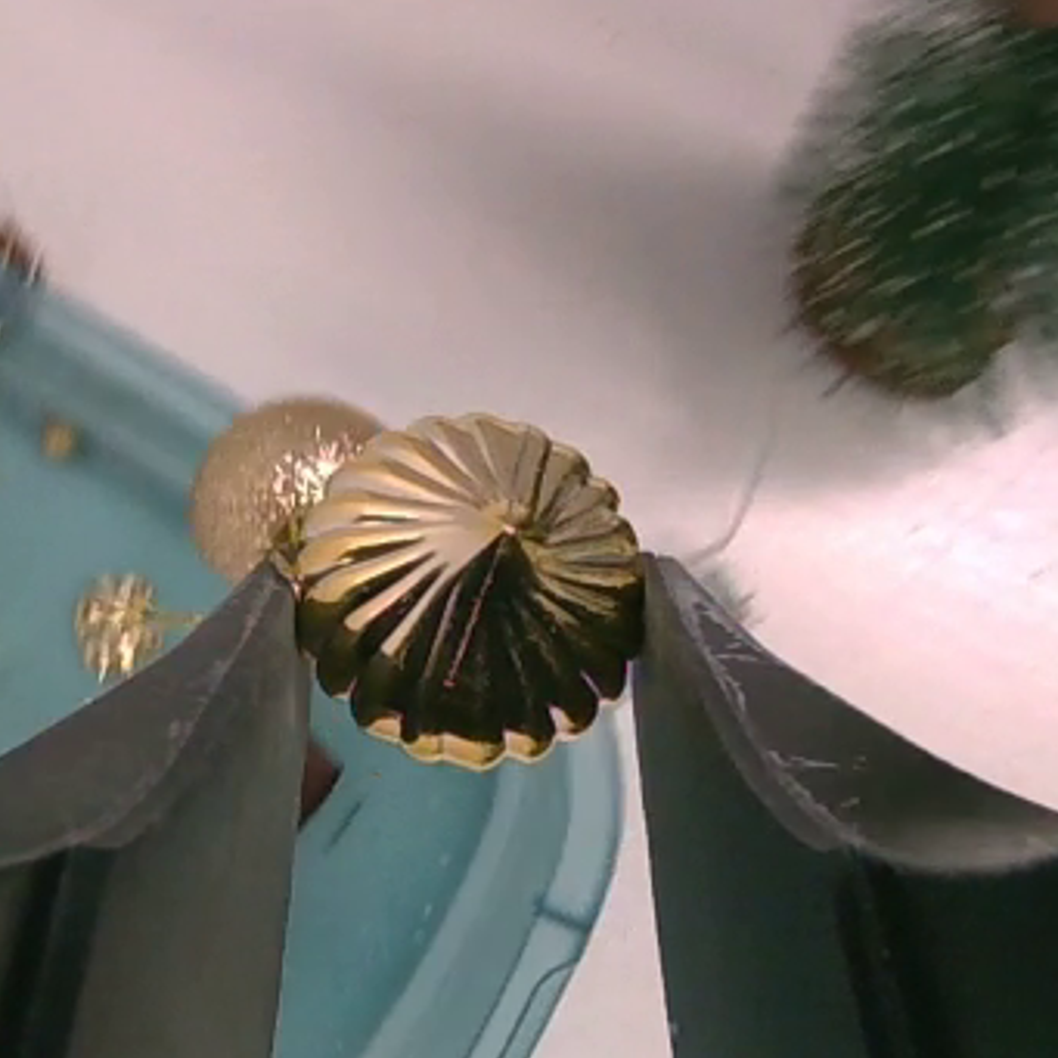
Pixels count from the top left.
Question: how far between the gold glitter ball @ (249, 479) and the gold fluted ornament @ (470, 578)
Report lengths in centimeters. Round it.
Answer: I get 30 cm.

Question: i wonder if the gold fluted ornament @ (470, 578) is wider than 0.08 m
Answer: nope

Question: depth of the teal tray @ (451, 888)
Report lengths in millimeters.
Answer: I'd estimate 424 mm.

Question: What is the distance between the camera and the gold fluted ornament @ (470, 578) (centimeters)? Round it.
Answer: About 13 cm from the camera.

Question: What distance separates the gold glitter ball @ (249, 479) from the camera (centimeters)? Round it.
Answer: That's 42 cm.

